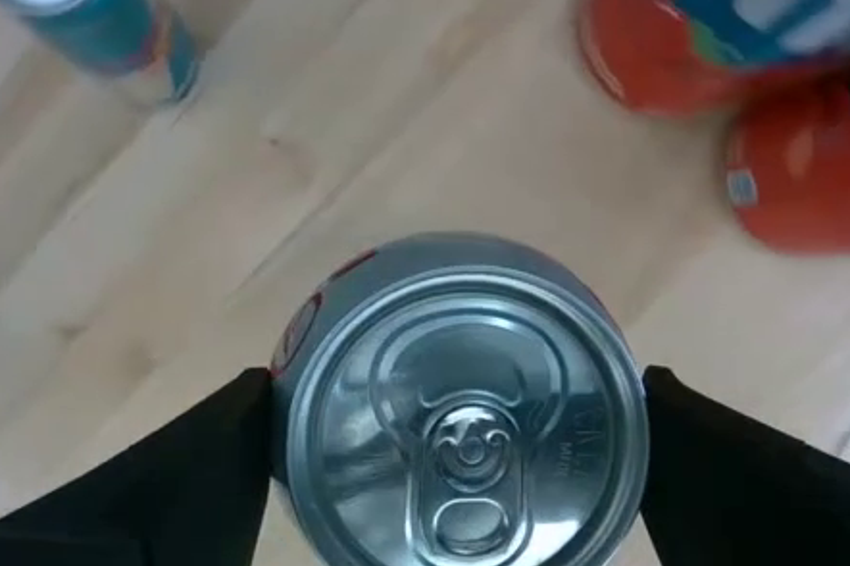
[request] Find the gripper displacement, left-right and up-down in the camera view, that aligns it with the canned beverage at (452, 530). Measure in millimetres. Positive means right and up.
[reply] [-3, -9]
